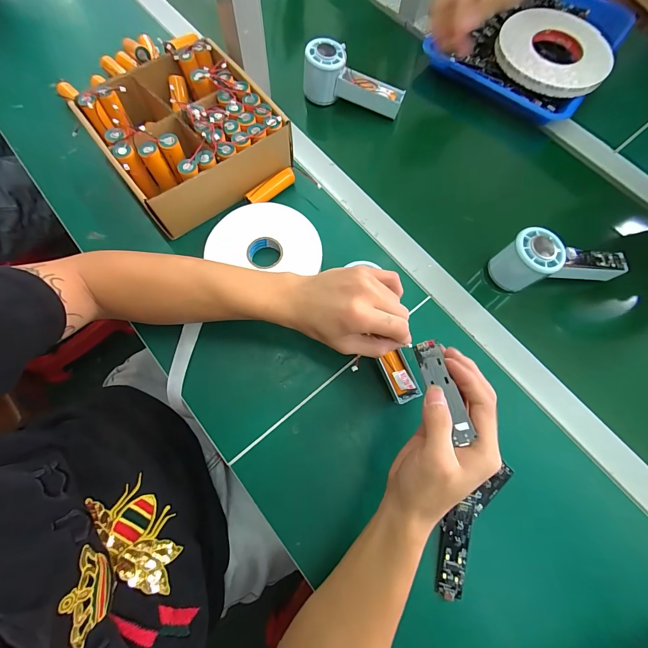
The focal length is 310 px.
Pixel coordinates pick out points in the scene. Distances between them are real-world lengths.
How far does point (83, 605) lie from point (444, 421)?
0.290m

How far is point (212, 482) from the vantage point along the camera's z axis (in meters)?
0.390

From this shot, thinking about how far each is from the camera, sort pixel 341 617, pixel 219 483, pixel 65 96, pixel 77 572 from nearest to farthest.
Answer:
pixel 77 572 → pixel 341 617 → pixel 219 483 → pixel 65 96

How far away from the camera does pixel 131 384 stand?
429 mm

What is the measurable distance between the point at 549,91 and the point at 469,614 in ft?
2.231

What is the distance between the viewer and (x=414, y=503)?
23.4 cm

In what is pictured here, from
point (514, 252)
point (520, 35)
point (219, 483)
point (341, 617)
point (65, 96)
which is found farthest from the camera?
point (520, 35)

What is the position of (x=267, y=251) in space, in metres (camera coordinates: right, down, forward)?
(-0.072, -0.092, 0.394)

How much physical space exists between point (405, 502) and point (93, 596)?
0.783 ft

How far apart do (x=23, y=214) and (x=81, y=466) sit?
683mm

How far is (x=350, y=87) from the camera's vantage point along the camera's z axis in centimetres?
45.6

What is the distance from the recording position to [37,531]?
0.651ft

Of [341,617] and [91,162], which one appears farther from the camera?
[91,162]

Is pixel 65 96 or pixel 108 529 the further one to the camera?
pixel 65 96

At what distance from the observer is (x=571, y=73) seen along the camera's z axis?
1.510ft

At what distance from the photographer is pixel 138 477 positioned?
32.2 cm

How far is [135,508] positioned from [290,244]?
1.050 ft

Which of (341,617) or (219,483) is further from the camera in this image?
(219,483)

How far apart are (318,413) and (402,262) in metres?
0.214

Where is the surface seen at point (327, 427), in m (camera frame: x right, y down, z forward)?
(0.003, 0.112, 0.333)

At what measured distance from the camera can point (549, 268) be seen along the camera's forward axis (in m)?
0.337

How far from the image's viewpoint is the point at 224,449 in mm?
321

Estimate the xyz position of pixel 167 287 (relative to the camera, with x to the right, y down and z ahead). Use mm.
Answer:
(-147, -34, 290)
